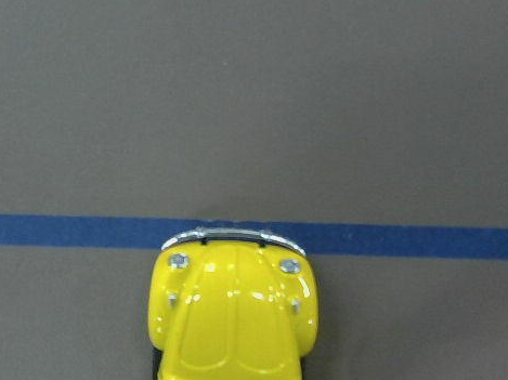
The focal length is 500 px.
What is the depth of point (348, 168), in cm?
16.1
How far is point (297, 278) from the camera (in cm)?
13.9
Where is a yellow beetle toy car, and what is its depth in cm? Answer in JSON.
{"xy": [236, 332], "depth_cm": 12.9}
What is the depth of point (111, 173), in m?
0.162
